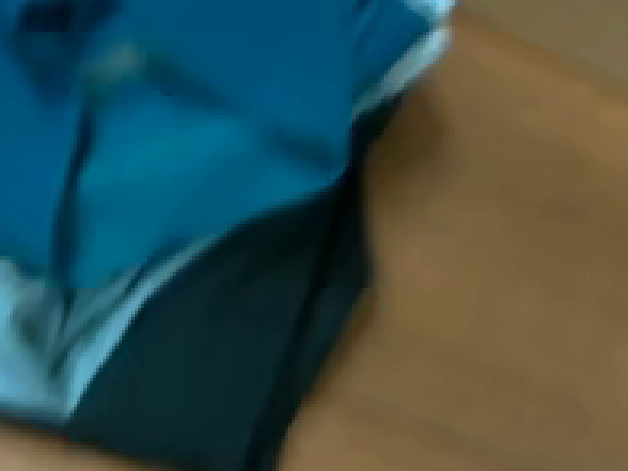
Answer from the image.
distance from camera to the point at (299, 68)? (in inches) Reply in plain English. The point at (299, 68) sits about 15.3 inches away.
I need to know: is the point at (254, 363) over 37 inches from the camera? No.
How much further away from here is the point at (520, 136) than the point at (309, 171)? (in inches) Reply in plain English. The point at (520, 136) sits 5.7 inches further back.
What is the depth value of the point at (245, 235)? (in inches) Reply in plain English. Approximately 16.1 inches.
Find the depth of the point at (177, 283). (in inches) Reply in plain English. Somewhere near 15.6 inches.
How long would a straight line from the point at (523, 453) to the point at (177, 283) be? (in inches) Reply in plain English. About 6.8 inches, straight-line.
